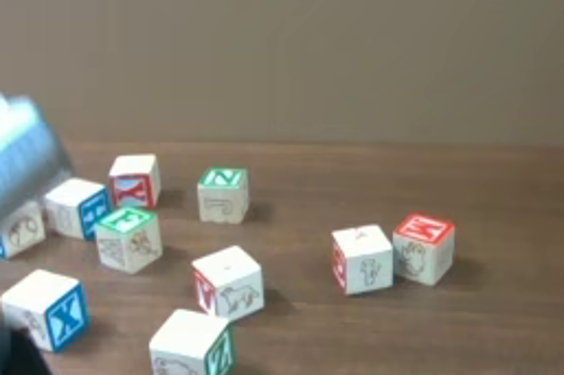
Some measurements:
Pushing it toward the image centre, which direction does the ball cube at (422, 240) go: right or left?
left
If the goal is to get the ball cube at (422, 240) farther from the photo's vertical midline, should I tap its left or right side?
left
